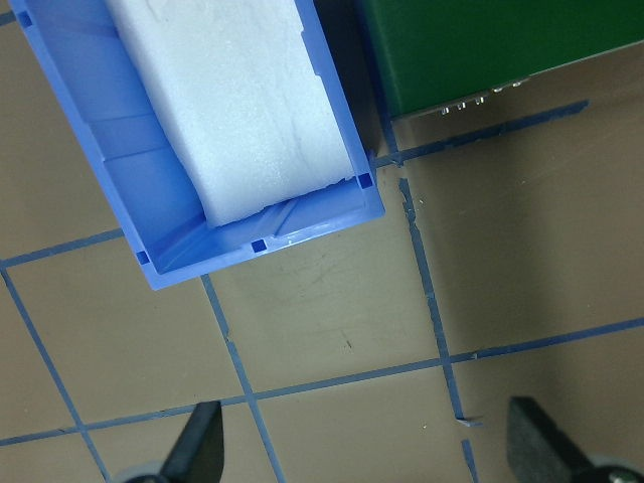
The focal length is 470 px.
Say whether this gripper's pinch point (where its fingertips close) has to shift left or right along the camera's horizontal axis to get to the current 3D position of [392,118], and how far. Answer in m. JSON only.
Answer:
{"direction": "right", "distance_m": 0.045}

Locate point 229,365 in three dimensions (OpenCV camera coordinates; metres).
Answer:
(-0.114, 0.148, 0.563)

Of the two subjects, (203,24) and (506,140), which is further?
(506,140)

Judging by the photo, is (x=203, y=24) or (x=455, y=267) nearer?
(x=203, y=24)

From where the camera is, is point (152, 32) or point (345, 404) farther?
point (345, 404)

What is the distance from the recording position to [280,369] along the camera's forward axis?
0.557 metres

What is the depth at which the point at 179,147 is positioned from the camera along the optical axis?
45.2 centimetres

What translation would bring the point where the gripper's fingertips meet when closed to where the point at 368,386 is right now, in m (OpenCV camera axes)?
(0.039, 0.113, 0.392)

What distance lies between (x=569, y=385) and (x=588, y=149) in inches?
10.39

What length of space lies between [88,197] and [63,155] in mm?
50

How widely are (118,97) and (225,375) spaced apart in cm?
33.7

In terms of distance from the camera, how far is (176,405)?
0.588 metres

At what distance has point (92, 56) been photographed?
38.4 cm

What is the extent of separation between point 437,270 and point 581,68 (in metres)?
0.233

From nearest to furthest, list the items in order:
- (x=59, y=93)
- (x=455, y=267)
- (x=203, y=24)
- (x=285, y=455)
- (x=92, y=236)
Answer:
(x=59, y=93) < (x=203, y=24) < (x=455, y=267) < (x=92, y=236) < (x=285, y=455)

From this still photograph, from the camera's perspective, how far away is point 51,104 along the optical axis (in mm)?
487

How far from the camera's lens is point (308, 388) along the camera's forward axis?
0.562 metres

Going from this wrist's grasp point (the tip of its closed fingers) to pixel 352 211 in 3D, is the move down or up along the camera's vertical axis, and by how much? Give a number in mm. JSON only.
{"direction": "up", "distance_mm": 81}

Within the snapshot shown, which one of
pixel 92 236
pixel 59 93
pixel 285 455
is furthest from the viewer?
pixel 285 455

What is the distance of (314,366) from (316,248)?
0.485 feet

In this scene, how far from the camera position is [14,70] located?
1.578 feet

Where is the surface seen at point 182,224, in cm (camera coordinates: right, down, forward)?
(-13.4, -1.7, 43.9)

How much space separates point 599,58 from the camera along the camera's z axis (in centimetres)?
42.3

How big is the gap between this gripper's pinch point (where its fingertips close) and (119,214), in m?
0.282

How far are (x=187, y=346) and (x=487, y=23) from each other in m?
0.460

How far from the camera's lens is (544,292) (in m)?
0.495

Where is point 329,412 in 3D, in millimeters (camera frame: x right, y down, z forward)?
(6, 206, 568)
